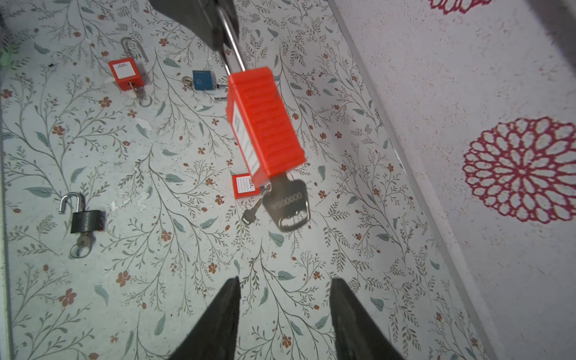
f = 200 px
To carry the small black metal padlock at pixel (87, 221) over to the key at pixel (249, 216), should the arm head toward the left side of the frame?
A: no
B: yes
A
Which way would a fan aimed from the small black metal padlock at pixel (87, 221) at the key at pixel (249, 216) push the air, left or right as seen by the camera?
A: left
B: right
B
